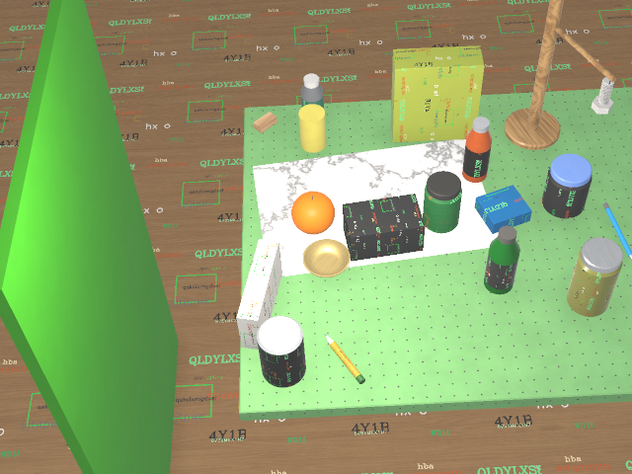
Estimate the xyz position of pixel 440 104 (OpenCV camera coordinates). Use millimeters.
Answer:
(241, -256, 1850)

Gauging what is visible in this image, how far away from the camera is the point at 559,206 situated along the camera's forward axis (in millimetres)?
1763

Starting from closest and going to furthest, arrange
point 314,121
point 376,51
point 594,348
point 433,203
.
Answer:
point 594,348
point 433,203
point 314,121
point 376,51

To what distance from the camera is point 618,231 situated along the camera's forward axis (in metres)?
1.756

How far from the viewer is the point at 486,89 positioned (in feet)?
10.871

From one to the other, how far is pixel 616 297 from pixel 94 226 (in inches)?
37.49

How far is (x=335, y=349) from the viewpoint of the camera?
5.309 feet

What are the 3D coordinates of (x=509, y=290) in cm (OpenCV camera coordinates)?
(33.9, 9.5, 168.9)

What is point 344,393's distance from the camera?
1577mm

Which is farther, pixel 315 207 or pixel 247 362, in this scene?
pixel 315 207

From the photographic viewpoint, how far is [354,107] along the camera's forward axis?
6.558ft

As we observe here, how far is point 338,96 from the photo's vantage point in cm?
332.1

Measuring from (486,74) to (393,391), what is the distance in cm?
202.0

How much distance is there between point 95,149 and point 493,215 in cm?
75.9

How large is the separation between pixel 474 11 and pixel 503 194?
195.6 cm

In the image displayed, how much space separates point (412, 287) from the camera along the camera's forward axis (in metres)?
1.705

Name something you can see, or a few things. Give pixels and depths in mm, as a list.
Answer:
- cylinder [312,127]: 1867 mm
- jar [441,201]: 1708 mm
